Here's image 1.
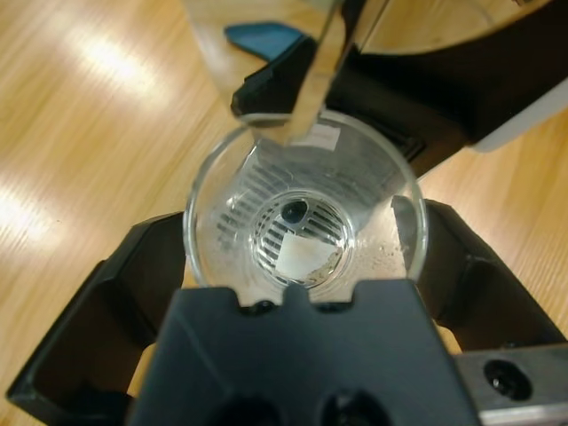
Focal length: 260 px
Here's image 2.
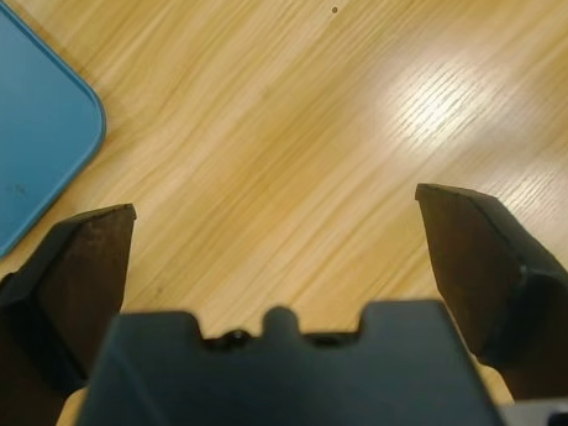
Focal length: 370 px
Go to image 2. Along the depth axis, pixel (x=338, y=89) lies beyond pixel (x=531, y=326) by 19.1cm.
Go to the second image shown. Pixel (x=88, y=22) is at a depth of 26.8cm.
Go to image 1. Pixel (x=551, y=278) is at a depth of 18.1cm.
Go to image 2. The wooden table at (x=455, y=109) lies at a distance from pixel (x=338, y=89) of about 8.3cm.
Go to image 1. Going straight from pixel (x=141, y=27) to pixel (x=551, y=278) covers 36.6cm.
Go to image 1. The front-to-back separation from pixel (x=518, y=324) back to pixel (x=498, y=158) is 13.2cm.
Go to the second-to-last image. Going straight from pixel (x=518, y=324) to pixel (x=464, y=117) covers 5.2cm.
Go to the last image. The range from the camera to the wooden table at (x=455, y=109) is 26.4cm.
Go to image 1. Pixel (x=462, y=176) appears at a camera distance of 19.2cm.
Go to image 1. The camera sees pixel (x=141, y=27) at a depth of 21.2cm.
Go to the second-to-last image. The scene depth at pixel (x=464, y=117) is 6.5cm.
